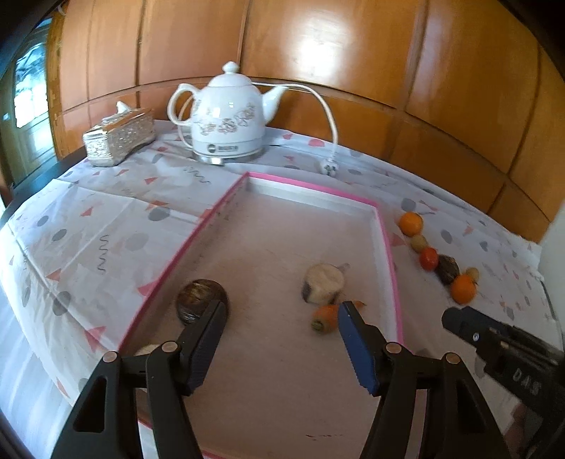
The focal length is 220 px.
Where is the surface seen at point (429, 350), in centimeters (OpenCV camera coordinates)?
(14.5, 10.1, 15.5)

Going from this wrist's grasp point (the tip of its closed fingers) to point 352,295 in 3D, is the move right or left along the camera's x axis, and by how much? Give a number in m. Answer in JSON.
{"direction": "right", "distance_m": 0.068}

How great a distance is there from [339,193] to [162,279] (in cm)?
23.7

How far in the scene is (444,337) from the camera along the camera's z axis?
0.166 m

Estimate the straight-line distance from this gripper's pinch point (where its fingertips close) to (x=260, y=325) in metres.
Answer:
0.043

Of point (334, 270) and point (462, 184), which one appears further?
point (462, 184)

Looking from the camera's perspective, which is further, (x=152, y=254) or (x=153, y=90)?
(x=153, y=90)

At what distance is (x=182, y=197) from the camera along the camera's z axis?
10.78 inches

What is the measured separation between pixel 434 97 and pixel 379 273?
0.440 metres

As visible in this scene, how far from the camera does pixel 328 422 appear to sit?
0.109m

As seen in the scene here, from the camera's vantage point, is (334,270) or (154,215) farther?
(154,215)

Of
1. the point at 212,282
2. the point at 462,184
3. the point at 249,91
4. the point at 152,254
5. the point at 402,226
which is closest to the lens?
the point at 212,282

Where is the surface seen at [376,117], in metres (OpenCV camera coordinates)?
(0.214, -0.286, 0.387)

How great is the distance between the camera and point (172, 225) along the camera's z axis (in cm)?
23.2

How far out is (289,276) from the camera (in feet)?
0.651

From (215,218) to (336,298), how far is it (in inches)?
5.73

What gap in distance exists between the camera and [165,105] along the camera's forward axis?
478mm

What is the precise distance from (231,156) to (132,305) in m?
0.302

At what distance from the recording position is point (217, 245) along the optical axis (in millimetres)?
215

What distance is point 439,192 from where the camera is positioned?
42.2cm

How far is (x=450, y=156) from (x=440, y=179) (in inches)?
2.66

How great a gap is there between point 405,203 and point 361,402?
1.074 feet

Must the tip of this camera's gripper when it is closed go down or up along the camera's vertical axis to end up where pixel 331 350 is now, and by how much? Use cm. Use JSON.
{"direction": "down", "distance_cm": 4.6}

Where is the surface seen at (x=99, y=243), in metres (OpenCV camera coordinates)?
(-0.222, -0.003, 0.197)

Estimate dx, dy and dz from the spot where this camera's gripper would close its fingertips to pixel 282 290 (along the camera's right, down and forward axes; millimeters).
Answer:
(2, 4, 56)

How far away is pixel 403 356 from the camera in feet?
0.214

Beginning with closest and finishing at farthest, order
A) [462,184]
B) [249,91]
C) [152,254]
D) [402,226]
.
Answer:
1. [152,254]
2. [402,226]
3. [249,91]
4. [462,184]
